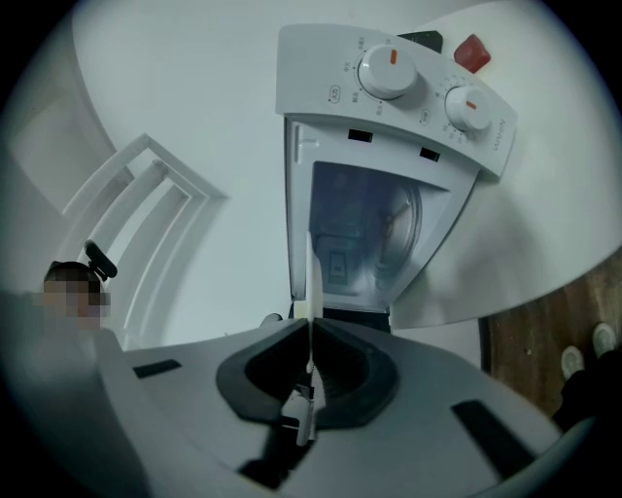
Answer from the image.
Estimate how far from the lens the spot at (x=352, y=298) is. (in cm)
32.6 cm.
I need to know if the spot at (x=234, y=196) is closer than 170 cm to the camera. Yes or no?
Yes.
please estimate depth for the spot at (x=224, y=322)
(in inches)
19.7 in.
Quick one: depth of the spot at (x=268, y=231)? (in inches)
29.5 in.
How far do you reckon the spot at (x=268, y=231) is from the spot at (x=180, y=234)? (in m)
0.599 m.
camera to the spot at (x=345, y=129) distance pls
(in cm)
11.6 cm.
